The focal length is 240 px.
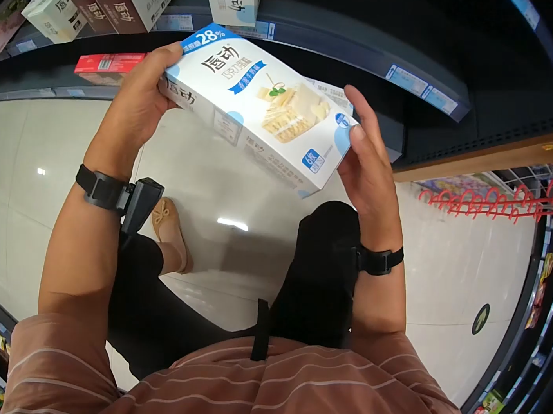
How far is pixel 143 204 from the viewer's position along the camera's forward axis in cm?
24.7

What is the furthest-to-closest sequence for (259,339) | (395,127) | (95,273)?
(395,127) → (259,339) → (95,273)

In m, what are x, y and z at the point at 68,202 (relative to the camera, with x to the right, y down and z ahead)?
(-0.225, -0.006, 0.192)

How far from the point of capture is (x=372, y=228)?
31.4 cm

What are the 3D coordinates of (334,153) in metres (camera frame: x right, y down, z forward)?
(0.062, -0.055, 0.246)

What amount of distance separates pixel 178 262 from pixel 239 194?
0.286 metres

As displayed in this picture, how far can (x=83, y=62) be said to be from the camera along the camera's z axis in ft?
1.308

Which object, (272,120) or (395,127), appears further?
(395,127)

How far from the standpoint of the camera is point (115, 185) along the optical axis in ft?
0.729

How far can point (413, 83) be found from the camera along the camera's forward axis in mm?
346

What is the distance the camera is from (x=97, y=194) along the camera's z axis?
0.672 feet

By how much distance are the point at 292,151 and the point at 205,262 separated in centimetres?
60.6

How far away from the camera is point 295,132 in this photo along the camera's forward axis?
235mm

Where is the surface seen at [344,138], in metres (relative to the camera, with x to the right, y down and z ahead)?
(0.078, -0.075, 0.255)

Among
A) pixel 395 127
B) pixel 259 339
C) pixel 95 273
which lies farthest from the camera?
pixel 395 127

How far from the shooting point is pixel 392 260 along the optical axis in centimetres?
30.7

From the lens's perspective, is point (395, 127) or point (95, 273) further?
point (395, 127)

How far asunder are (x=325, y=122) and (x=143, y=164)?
0.690 metres

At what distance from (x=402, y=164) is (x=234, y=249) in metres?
0.579

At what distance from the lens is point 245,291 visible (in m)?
0.761

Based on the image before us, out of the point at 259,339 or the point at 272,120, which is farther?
the point at 259,339

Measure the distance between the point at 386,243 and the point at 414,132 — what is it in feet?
1.587

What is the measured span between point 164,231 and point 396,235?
24.85 inches
